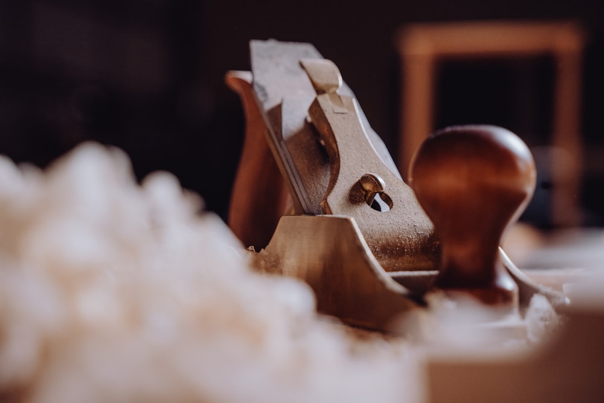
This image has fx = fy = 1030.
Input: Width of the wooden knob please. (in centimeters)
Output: 3.9 centimetres
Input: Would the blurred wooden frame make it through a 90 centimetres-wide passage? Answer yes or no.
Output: Yes
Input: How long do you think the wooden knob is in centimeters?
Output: 6.4 centimetres
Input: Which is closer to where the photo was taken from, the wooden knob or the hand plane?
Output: The wooden knob
